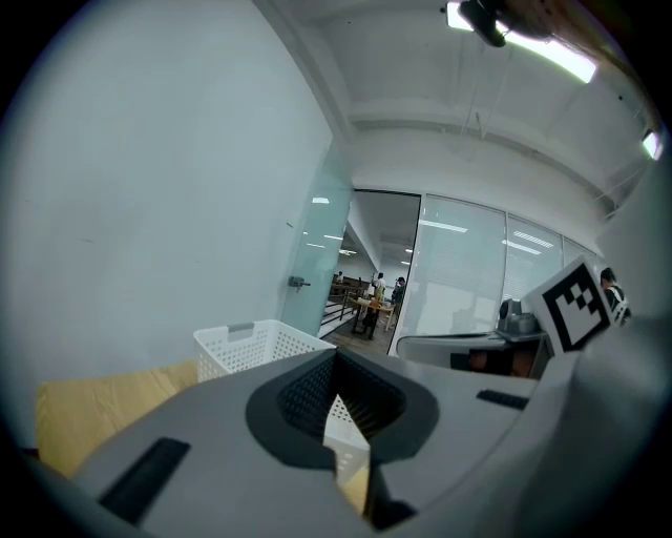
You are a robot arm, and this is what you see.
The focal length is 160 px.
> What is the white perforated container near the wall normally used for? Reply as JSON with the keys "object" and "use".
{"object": "basket", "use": "holding, storing or carrying items"}
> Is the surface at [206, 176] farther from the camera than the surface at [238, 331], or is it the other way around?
The surface at [206, 176].
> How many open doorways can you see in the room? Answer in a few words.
Just one.
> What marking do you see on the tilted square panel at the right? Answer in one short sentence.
It has a black-and-white blocky pattern like a fiducial marker.
